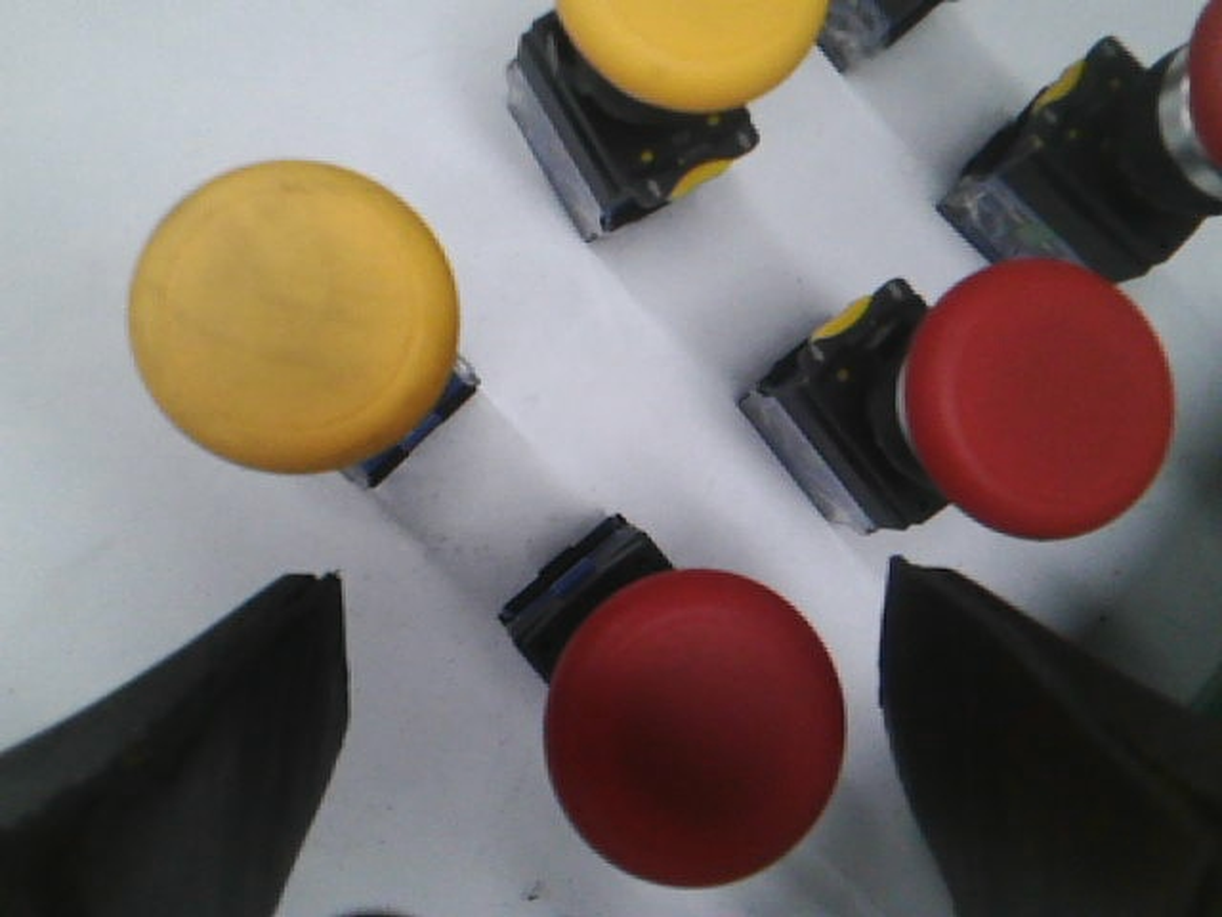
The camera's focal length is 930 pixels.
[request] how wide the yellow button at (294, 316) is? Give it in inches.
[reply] 1.5 in
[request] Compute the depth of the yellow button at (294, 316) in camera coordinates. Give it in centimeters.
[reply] 11.1 cm
